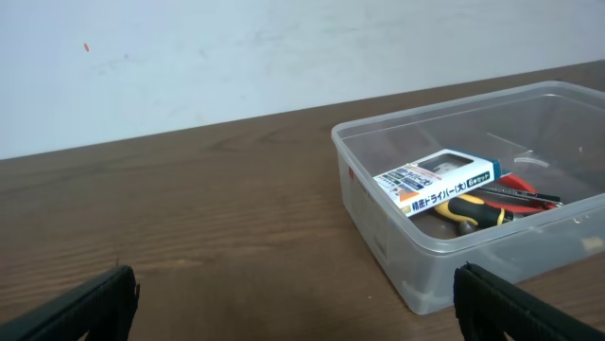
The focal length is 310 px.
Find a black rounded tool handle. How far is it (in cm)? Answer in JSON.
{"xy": [463, 208], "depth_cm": 31.0}
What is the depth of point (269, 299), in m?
0.276
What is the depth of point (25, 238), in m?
0.369
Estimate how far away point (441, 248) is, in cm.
19.9
